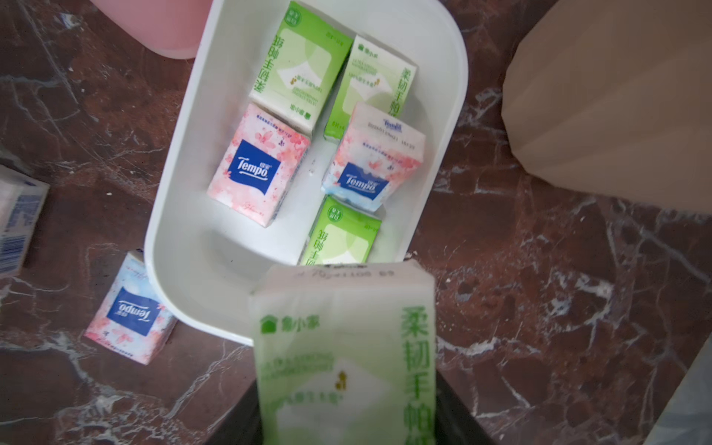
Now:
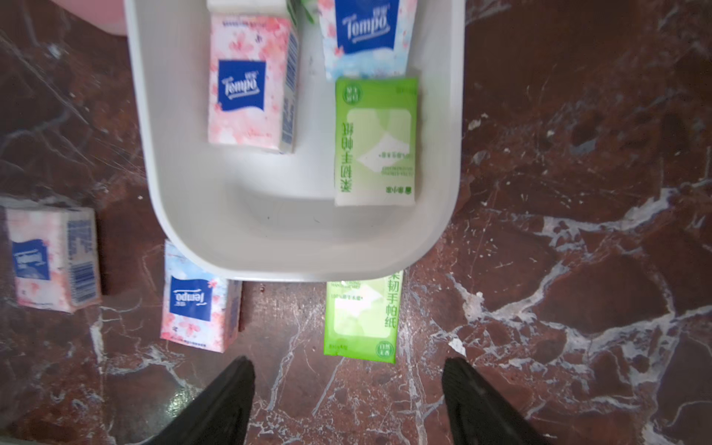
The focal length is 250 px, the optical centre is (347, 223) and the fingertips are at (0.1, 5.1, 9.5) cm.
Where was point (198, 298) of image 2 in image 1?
[143, 314]
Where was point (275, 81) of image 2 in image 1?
[282, 178]
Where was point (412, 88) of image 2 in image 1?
[375, 228]
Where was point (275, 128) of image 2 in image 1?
[269, 211]
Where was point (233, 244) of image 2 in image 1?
[198, 288]
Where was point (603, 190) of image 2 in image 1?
[464, 326]
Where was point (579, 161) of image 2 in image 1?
[458, 304]
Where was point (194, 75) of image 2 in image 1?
[215, 136]
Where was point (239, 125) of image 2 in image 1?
[240, 196]
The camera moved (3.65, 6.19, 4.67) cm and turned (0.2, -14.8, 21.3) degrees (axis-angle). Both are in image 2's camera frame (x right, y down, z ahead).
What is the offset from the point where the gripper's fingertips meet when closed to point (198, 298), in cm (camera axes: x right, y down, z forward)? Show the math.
Match in image 1: (143, 314)
Lens distortion: small
With the camera's turn undone = (143, 314) rotated by (-0.2, 14.8, -21.3) degrees = (270, 351)
Shift in x = 270 - 198 = 72 px
Pixels from centre = 270 - 347 = -77 px
Depth = (focal length · move right - pixels from centre · move ahead) / shift = (250 · 3.65 - (-77) · 4.67) / 72 = (912.5 - (-359.59)) / 72 = 1272.09 / 72 = 17.7 cm
Right of the camera ≈ -10.6 cm
Down from the camera ≈ 4.9 cm
Offset = (right, down, depth) - fingertips = (-10.6, 4.9, 17.7) - (0.1, 5.1, 9.5) = (-10.7, -0.2, 8.2) cm
Would closing now pinch that exact spot? no
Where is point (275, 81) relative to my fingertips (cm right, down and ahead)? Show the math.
Match in image 1: (282, 178)
Lens distortion: small
With the camera's turn undone = (282, 178) rotated by (-0.2, 14.8, -21.3) degrees = (335, 195)
Shift in y = 195 - 81 = 114 px
Pixels from centre = 195 - 223 = -28 px
Depth = (focal length · move down - pixels from centre · move ahead) / shift = (250 · 6.19 - (-28) · 4.67) / 114 = (1547.5 - (-130.76)) / 114 = 1678.26 / 114 = 14.7 cm
Right of the camera ≈ -4.2 cm
Down from the camera ≈ -7.8 cm
Offset = (right, down, depth) - fingertips = (-4.2, -7.8, 14.7) - (0.1, 5.1, 9.5) = (-4.3, -12.9, 5.2) cm
Would closing now pinch that exact spot? no
